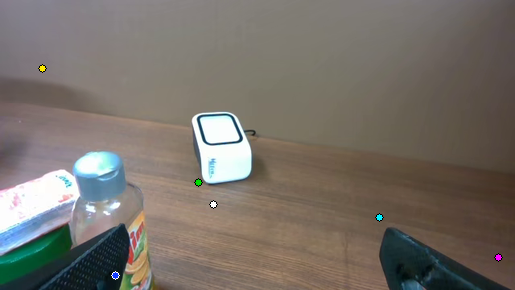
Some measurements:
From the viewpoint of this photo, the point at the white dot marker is 15.9 inches away.
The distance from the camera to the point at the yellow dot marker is 27.1 inches.
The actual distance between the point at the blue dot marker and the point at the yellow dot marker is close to 32.7 inches.
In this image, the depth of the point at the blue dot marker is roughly 3.4 inches.
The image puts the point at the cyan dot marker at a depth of 15.8 inches.
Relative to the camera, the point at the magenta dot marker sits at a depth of 13.8 inches.
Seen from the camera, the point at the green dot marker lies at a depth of 17.9 inches.
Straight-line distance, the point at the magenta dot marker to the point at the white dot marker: 15.7 inches.
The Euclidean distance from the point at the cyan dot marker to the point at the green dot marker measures 11.8 inches.
